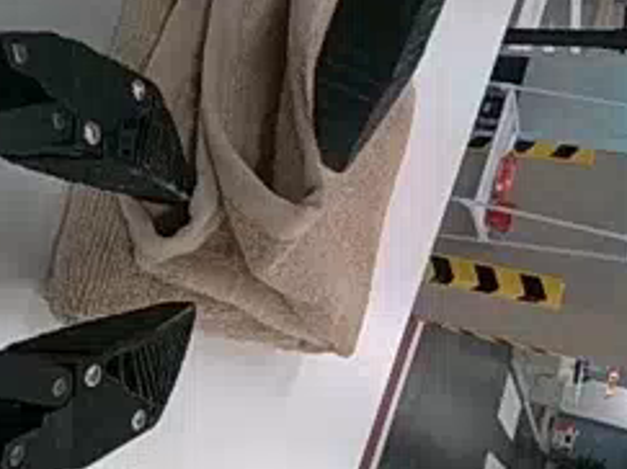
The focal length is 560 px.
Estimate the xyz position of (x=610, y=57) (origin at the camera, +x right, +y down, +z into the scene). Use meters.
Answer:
(1.375, -0.824, 2.454)

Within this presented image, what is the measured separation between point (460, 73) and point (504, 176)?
163.2 centimetres

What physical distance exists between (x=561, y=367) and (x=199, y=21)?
7.647 meters

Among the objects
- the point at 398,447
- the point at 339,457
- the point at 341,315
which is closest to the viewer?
the point at 341,315

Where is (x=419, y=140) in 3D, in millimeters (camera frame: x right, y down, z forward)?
(99, -87, 514)

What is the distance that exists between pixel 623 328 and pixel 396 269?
6.292 feet

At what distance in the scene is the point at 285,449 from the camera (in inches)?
15.68

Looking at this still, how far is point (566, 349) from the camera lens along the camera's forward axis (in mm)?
2488

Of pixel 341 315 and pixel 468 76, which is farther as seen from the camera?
pixel 468 76

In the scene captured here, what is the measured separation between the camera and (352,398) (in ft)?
1.574

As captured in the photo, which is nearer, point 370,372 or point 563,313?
point 370,372

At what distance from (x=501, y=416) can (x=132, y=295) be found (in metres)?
7.188

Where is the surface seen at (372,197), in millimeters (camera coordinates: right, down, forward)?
(35, -22, 326)

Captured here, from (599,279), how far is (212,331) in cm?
201.9

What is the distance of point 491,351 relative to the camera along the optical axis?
5.353m

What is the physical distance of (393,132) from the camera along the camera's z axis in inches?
13.26

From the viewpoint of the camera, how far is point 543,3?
14.999 feet

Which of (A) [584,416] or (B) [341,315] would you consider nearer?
(B) [341,315]

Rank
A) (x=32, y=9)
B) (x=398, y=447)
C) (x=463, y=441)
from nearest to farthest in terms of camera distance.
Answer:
(x=32, y=9), (x=398, y=447), (x=463, y=441)

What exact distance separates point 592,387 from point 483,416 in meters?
9.618

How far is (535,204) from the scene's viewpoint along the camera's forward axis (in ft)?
7.321

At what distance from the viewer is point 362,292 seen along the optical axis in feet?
1.069

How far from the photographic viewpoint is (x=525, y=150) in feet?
7.782
